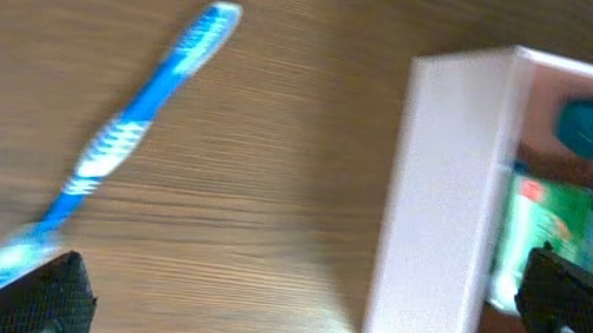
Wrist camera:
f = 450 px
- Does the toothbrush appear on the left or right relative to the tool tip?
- Left
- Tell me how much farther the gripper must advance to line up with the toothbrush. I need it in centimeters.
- 10.9 centimeters
